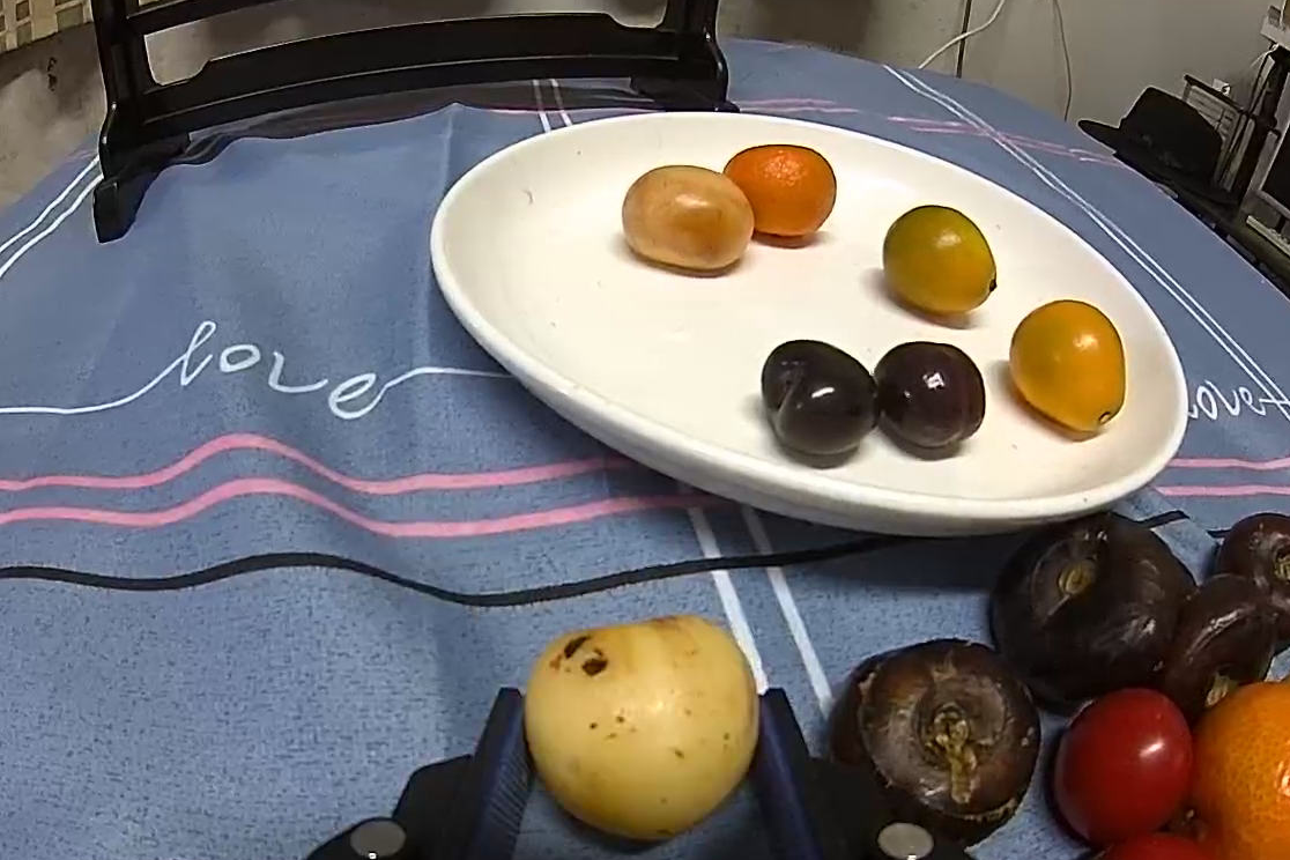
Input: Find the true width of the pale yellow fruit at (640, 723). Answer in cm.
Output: ~4 cm
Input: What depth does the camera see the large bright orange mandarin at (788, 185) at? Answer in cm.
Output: ~24 cm
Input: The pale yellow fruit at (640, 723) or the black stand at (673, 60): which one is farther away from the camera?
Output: The black stand
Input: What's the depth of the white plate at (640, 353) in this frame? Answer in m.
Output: ~0.20 m
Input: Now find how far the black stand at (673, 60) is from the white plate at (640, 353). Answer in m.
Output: ~0.28 m
